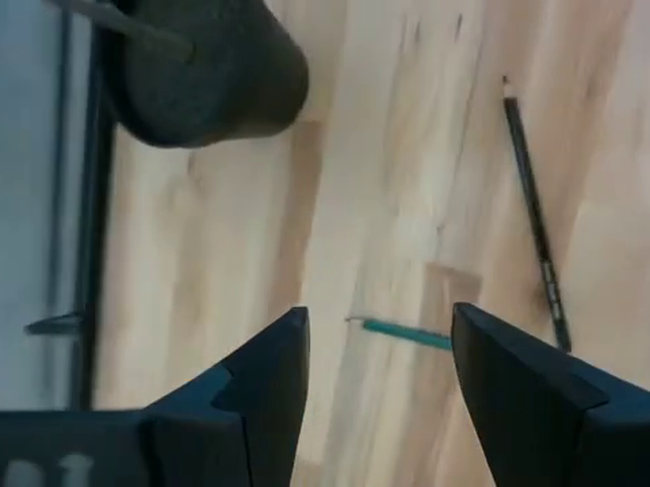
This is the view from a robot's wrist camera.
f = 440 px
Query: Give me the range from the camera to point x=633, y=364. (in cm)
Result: 25.8
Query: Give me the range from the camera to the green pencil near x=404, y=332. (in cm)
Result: 32.0
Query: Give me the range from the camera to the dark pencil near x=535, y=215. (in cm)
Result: 27.4
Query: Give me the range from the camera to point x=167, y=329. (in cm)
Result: 42.7
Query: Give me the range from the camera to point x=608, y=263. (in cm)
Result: 25.9
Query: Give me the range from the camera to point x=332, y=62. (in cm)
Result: 32.6
